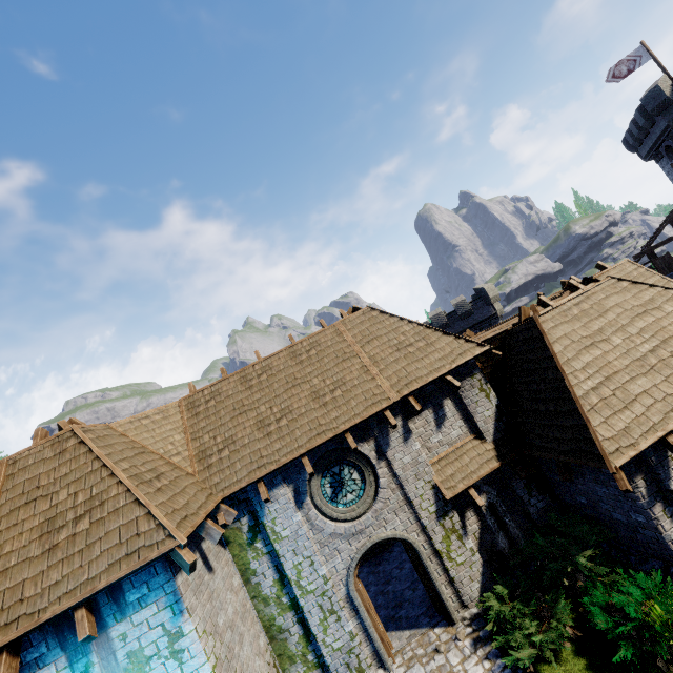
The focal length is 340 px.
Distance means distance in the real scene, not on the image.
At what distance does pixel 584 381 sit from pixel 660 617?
15.2 ft

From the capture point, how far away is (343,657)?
28.0 feet

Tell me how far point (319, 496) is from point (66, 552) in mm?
5606

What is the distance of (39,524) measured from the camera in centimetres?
654

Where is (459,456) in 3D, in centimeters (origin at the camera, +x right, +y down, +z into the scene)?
(364, 358, 999)

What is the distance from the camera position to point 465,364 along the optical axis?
34.6 feet

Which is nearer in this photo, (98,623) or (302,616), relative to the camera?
(98,623)

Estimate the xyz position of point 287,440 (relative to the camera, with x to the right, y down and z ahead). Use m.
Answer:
(-1.38, 2.92, 9.49)

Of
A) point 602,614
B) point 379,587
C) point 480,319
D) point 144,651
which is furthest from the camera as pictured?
point 480,319

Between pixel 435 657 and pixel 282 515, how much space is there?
5.10 meters

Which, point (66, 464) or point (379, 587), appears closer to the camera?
point (66, 464)

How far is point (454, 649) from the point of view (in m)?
8.36

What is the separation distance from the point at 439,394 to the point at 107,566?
8.78 meters

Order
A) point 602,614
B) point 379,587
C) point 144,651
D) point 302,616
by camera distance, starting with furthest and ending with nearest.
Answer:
point 379,587 → point 302,616 → point 602,614 → point 144,651

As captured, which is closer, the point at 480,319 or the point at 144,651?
the point at 144,651

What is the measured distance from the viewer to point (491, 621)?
799cm

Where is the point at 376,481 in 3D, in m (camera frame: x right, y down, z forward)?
(1.18, 4.21, 9.80)

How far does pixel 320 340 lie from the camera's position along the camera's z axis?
11.8 meters

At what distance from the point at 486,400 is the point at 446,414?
4.30 ft

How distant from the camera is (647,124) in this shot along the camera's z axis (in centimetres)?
2733

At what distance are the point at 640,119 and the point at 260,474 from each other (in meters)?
39.0

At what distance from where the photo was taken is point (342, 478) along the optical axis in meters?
9.78

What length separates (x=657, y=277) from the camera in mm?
13109
